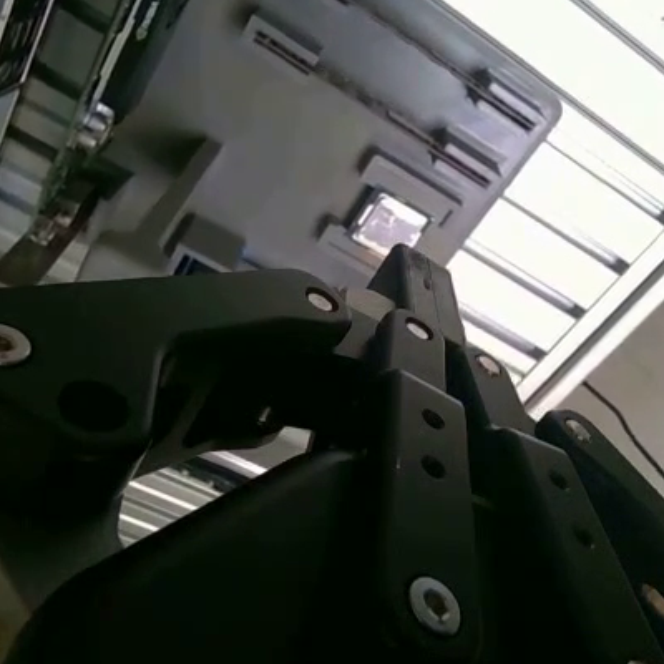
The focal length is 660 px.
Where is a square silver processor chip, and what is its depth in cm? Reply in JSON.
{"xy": [385, 223], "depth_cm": 36.2}
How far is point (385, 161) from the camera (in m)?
0.345
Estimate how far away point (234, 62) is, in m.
0.326
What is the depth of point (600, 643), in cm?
6.5
